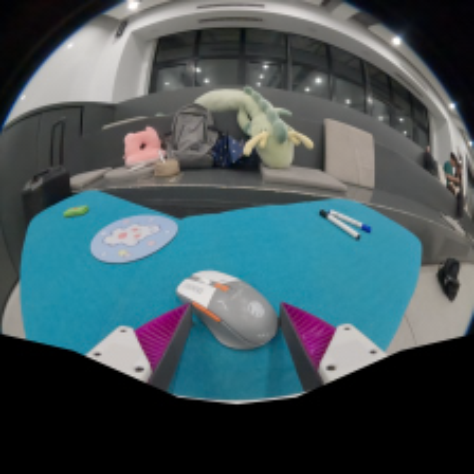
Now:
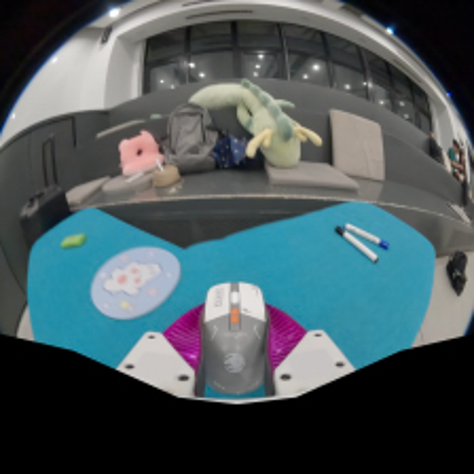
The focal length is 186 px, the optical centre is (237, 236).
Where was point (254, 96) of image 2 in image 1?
[255, 102]
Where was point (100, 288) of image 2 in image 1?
[100, 242]
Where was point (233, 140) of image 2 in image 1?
[232, 141]
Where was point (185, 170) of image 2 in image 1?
[184, 165]
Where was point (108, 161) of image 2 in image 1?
[111, 154]
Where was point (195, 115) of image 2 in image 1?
[199, 115]
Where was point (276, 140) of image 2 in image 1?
[271, 142]
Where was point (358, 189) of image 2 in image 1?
[347, 191]
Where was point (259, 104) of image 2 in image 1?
[258, 110]
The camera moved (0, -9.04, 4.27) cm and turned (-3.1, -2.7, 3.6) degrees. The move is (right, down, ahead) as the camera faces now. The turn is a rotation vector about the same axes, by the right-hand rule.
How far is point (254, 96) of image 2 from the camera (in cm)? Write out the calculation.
Same point in image 1: (255, 102)
Lens distortion: too large to triangulate
Depth ≈ 82.5 cm
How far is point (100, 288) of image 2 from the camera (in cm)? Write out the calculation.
Same point in image 1: (100, 242)
Lens distortion: too large to triangulate
Depth ≈ 28.0 cm
